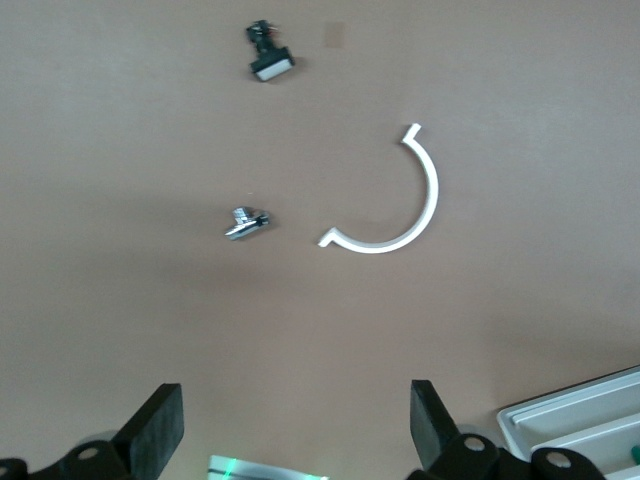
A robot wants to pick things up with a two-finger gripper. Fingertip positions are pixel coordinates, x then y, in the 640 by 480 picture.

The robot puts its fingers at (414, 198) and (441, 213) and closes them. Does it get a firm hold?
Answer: Yes

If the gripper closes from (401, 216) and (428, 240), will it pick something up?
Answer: Yes

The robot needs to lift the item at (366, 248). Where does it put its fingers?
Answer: [[407, 219], [426, 234]]

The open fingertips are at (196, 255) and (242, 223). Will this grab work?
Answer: No

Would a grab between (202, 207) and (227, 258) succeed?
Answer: No

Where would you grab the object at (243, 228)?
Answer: [[235, 201], [256, 238]]

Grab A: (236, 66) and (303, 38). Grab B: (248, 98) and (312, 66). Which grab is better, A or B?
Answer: A

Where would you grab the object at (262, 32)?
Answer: [[249, 56], [282, 40]]

